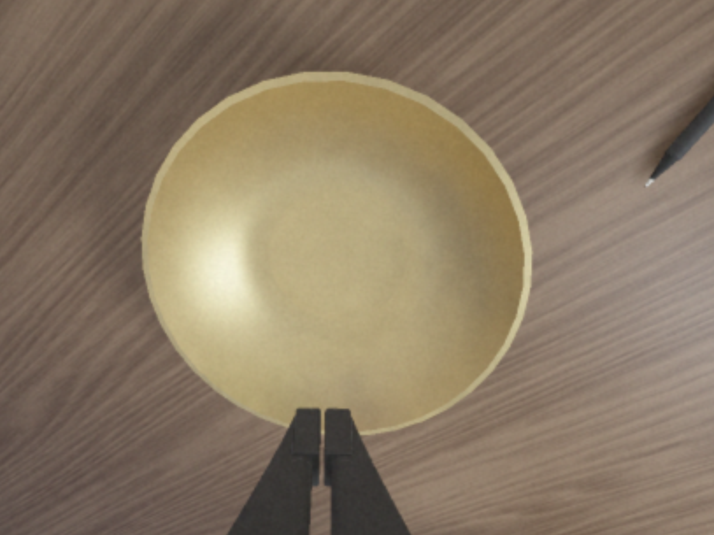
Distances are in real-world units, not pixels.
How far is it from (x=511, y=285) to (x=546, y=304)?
61mm

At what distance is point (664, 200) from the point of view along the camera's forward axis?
219 millimetres

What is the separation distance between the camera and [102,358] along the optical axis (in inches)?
10.96

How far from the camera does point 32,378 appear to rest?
0.290 meters

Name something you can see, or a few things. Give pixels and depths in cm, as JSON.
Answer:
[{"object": "bowl", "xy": [337, 251], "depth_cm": 23.4}]

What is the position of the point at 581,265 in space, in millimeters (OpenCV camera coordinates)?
(120, 2, 234)

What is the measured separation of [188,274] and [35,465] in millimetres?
281

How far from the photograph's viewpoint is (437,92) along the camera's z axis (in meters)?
0.207

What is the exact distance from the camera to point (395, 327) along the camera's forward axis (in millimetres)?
246

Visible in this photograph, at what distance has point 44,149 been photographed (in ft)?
0.744

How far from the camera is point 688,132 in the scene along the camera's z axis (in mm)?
203

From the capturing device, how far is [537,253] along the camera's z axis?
233mm

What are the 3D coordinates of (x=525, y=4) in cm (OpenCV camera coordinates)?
(7.0, -10.9, 19.4)
